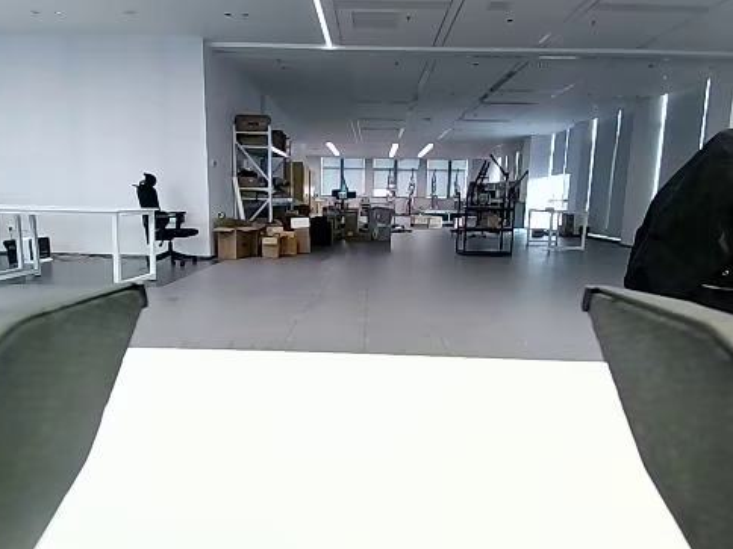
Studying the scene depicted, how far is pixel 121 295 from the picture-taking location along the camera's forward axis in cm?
9.2

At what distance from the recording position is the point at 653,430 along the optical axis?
77mm

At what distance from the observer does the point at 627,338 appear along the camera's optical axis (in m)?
0.083

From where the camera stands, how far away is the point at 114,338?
0.290 feet

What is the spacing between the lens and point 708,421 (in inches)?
2.49

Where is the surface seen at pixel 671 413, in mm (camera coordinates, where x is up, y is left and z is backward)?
(-21, -47, -71)

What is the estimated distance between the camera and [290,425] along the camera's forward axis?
0.316m

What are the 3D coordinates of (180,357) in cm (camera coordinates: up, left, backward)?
(-7.9, 17.6, -43.8)

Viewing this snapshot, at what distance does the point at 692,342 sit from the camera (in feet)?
0.214

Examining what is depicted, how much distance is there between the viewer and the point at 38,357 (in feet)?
0.215

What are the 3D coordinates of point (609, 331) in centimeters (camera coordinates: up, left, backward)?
(-1.1, -4.7, -9.0)

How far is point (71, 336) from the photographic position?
7.5 cm
